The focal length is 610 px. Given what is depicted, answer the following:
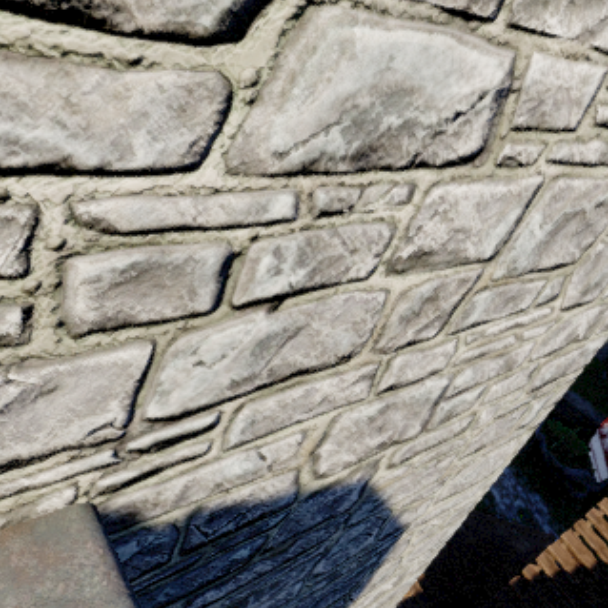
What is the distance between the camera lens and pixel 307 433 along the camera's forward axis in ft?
8.76

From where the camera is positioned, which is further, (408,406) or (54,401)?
(408,406)

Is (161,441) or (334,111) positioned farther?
(161,441)

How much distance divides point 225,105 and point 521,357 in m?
2.81

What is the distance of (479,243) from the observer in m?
2.32

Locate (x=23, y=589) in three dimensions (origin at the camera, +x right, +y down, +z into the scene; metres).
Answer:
(-0.74, 0.78, 1.88)

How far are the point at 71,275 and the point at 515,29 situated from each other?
1.29m

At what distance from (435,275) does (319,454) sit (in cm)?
108

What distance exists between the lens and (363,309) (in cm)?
220

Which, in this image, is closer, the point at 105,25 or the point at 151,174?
the point at 105,25

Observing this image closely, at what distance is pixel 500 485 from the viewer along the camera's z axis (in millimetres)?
24530

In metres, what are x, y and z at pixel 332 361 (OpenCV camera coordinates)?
(0.12, 0.21, 2.35)

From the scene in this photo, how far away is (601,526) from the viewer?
41.4 feet

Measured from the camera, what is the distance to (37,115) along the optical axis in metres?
1.17

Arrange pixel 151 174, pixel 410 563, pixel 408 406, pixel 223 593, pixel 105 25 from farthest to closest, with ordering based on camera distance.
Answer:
pixel 410 563 > pixel 223 593 > pixel 408 406 > pixel 151 174 > pixel 105 25

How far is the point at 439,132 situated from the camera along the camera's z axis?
68.3 inches

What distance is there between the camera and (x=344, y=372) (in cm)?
246

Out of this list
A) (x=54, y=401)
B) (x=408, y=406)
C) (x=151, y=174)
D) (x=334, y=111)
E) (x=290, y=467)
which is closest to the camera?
(x=151, y=174)

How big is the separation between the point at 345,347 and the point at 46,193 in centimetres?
129

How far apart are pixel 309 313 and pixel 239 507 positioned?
46.8 inches

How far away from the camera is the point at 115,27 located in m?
1.12

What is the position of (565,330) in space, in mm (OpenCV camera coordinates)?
(1695, 174, 3720)

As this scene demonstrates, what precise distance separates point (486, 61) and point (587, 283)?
2.15 meters
